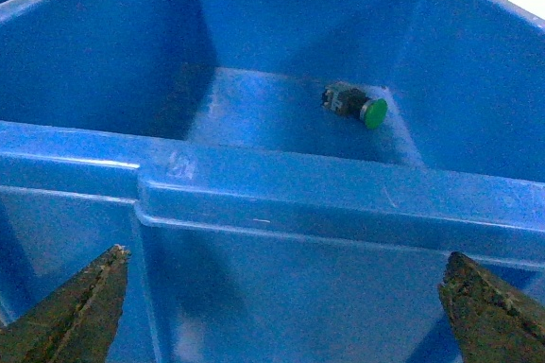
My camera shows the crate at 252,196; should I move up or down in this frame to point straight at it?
The answer is up.

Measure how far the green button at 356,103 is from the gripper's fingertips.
Distance is 0.404 m.

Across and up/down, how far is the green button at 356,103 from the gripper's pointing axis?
Move the gripper 0.118 m right and 0.088 m down.

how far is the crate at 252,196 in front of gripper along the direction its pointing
The crate at 252,196 is 0.008 m ahead.

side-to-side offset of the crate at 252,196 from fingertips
Approximately 0.008 m left.

